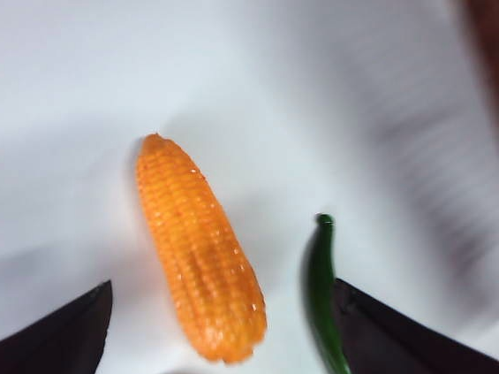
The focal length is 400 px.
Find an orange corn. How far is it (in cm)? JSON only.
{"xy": [217, 296], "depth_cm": 19.7}
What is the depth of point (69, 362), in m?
0.100
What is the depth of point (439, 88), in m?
0.362
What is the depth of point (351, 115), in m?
0.328
